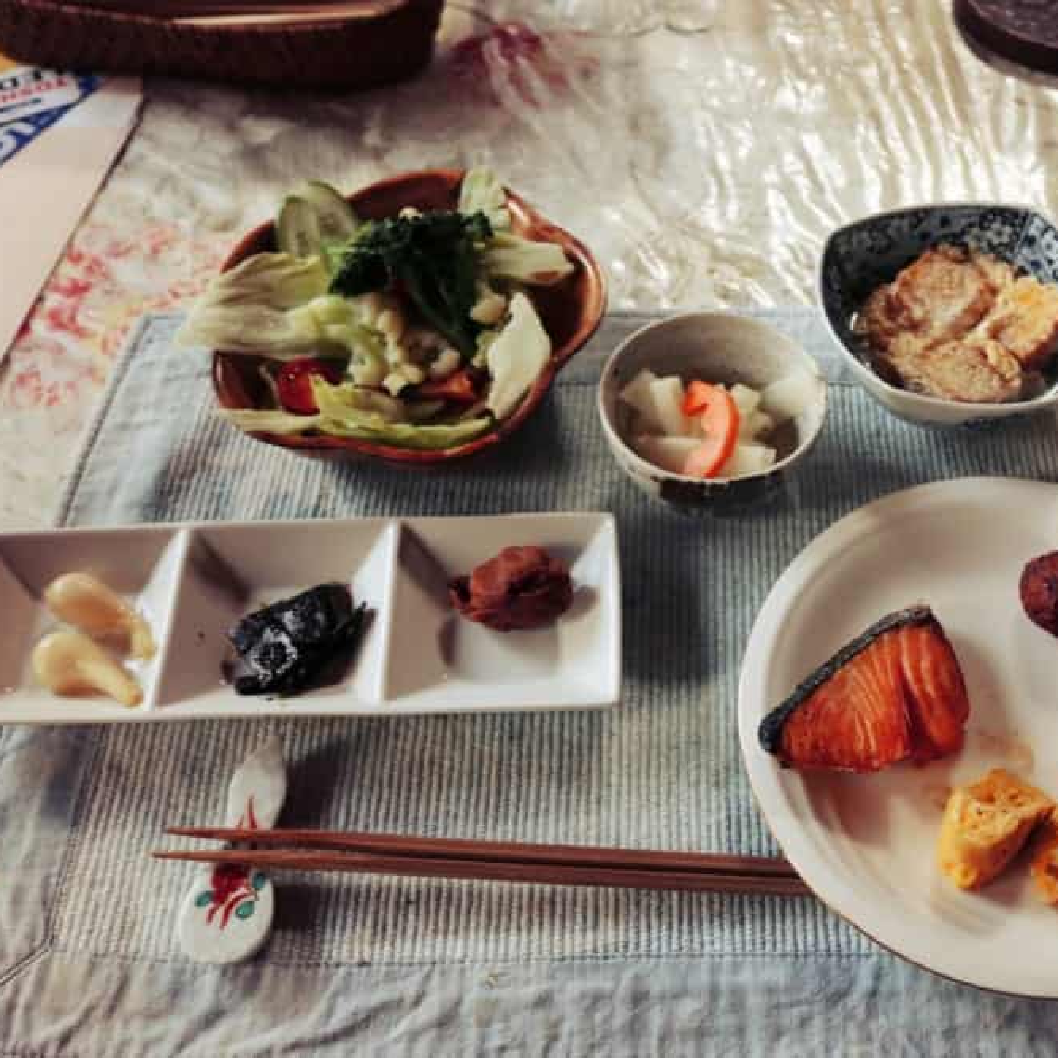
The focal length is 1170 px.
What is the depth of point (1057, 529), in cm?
44.2
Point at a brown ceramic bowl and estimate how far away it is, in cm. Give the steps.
Pixel: (551, 306)
Opposite edges: (213, 391), (594, 260)
Size in pixels = sqrt((594 - 213)^2 + (391 - 260)^2) = 403 px
Physical size: about 16.2 cm
Distance from the camera = focal length * physical size / size in pixels = 1170 * 16.2 / 403 = 47.0 cm
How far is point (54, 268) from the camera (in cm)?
55.6
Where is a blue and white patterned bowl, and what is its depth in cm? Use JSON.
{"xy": [989, 233], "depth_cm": 49.6}
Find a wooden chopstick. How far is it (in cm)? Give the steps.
Pixel: (494, 862)
Opposite edges: (157, 852), (801, 881)
Size in pixels = sqrt((801 - 157)^2 + (881 - 852)^2) = 645 px
Physical size: about 20.9 cm
Distance from the camera = focal length * physical size / size in pixels = 1170 * 20.9 / 645 = 37.9 cm
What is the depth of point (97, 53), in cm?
60.9
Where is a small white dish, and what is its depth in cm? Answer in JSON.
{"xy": [272, 573], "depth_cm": 43.9}
